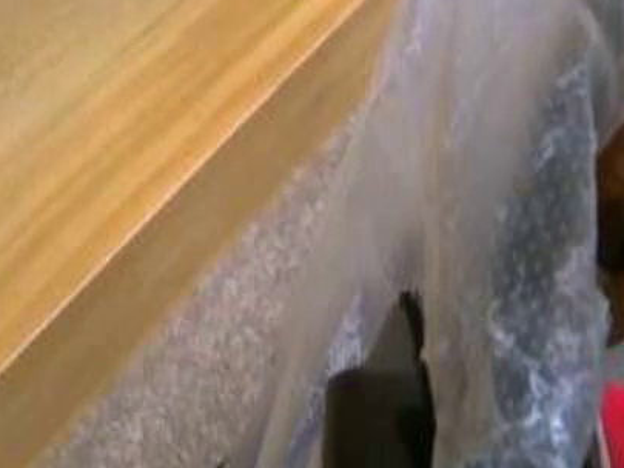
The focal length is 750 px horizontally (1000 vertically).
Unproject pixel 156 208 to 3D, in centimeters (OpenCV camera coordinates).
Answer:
(-7.1, -0.8, 35.6)

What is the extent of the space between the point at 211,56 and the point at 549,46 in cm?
30.0

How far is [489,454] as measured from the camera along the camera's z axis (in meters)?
0.10

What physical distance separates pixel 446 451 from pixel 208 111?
0.30 m

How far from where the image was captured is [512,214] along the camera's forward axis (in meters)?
0.11

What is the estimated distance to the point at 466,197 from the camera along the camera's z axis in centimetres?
11.3

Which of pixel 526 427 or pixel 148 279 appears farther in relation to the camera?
pixel 148 279

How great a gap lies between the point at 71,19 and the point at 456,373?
33.0 cm

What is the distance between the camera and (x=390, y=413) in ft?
0.38

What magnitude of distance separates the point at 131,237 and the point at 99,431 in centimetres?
9.6

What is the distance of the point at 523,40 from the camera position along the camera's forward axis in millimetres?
116

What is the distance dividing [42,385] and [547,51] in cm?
29.0

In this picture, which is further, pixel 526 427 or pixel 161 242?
pixel 161 242

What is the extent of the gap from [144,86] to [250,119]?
53mm

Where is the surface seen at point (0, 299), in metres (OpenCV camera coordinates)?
(-0.130, 0.021, 0.323)

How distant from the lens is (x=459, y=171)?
11.4 centimetres

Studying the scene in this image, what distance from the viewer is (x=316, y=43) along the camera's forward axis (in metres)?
0.42

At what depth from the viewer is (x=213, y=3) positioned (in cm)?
41.4

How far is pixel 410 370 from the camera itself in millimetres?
122

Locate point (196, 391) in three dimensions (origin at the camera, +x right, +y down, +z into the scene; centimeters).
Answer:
(-6.3, 6.6, 41.7)
